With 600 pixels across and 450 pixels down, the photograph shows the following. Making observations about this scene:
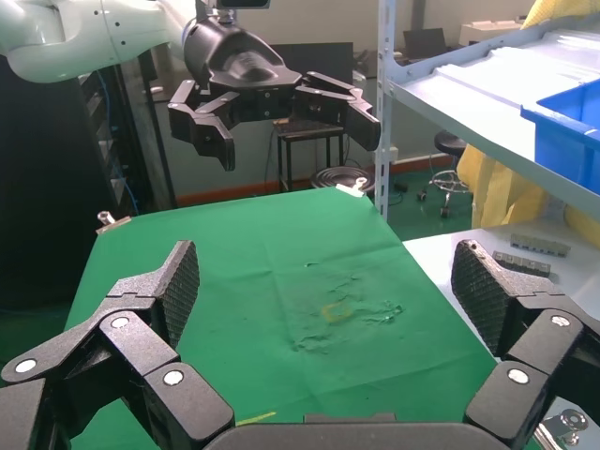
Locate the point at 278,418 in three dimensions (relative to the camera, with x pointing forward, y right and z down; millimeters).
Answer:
(478, -25, 228)

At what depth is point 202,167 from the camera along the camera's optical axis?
2530 mm

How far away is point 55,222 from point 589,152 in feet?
6.34

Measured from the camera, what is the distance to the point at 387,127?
0.78 meters

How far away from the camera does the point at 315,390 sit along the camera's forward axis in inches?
19.92

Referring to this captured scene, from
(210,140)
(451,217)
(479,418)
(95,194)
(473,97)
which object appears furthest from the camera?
(451,217)

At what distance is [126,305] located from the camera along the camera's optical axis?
0.11m

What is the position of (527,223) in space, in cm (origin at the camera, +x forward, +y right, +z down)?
(96.1, 54.0, -0.3)

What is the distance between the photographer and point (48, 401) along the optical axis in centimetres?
8.2

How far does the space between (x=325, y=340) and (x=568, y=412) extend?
11.69 inches

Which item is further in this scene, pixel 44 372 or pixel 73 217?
pixel 73 217

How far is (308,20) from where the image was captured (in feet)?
7.64

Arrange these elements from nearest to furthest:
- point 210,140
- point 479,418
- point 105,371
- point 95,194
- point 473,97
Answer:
point 479,418
point 105,371
point 210,140
point 473,97
point 95,194

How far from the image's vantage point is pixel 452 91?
0.64 meters

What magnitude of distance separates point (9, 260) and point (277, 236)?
5.249 feet

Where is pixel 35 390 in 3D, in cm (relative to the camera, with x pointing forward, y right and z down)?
(8.0, -5.2, 3.3)

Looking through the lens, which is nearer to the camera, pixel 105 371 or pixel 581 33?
pixel 105 371

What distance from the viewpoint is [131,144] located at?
2149mm

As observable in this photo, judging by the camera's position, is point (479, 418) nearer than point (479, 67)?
Yes

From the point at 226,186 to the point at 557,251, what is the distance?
81.14 inches

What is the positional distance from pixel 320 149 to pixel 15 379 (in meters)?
2.57

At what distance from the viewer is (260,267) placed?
727 mm

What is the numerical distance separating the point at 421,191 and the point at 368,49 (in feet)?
3.02
